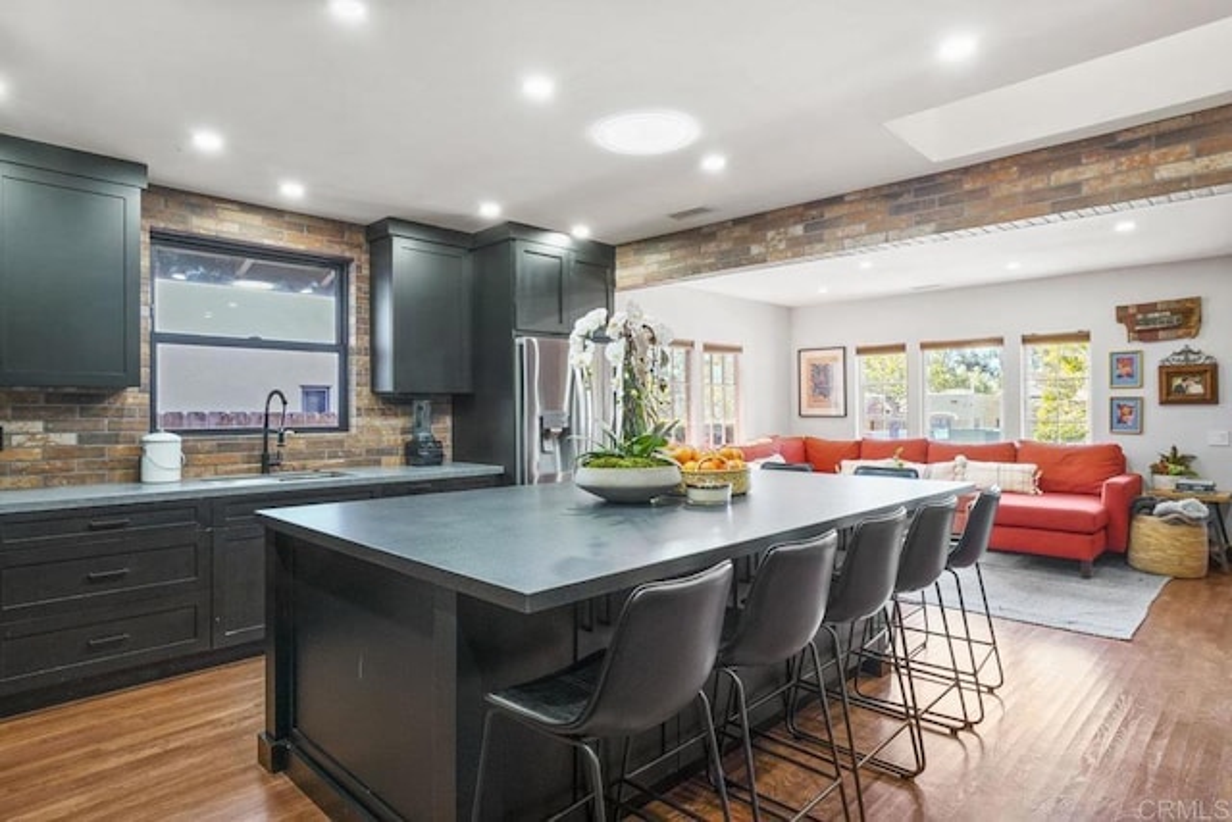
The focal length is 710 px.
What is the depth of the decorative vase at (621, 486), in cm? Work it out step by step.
Edges: (575, 484), (682, 483)
True size ≈ 38.8 cm
Size in the image = √((682 - 575)² + (484 - 483)²) = 107 px
Depth = focal length × true size / size in the image = 710 × 38.8 / 107 = 257.5 cm
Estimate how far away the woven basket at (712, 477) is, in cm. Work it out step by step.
Edges: (684, 484), (750, 481)
True size ≈ 25.1 cm
Size in the image = √((750 - 684)² + (484 - 481)²) = 66 px
Depth = focal length × true size / size in the image = 710 × 25.1 / 66 = 270.0 cm
